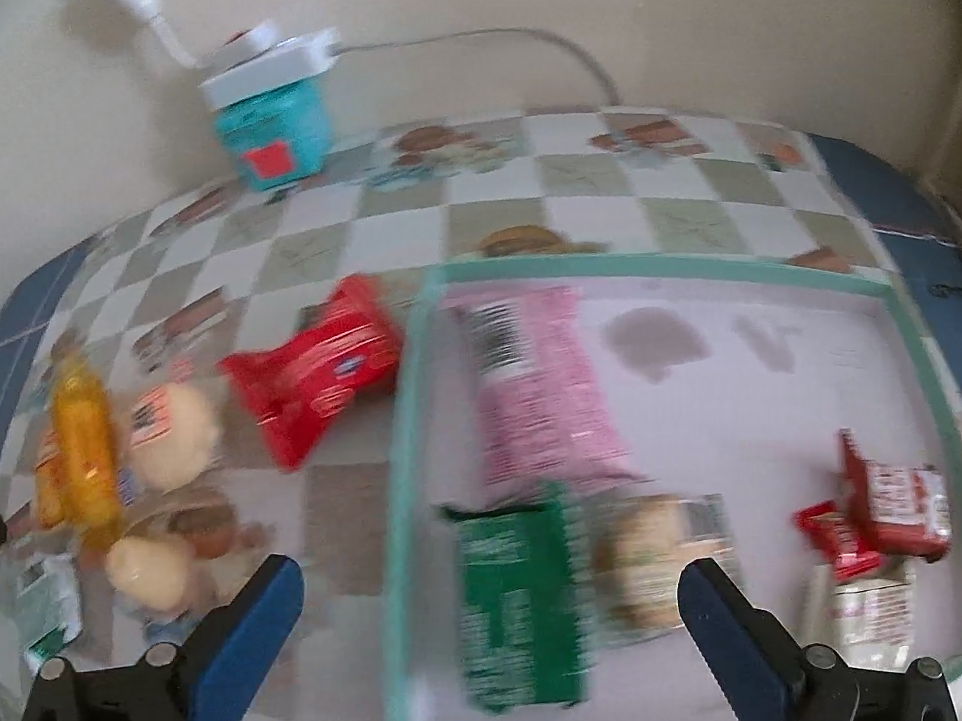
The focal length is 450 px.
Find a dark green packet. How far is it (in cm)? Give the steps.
Location: (524, 614)
Endpoints: (460, 607), (584, 592)
Span in pixels = sqrt((584 - 460)**2 + (607 - 592)**2) = 125 px
Actual span ~ 4.3 cm
Depth = focal length * actual span / span in pixels = 450 * 4.3 / 125 = 15.5 cm
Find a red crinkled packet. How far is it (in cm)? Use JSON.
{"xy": [314, 379], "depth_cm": 18.4}
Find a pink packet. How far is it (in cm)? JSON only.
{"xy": [538, 386], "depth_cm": 17.2}
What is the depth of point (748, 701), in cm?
6.4
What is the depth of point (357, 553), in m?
0.189
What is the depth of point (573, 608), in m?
0.144
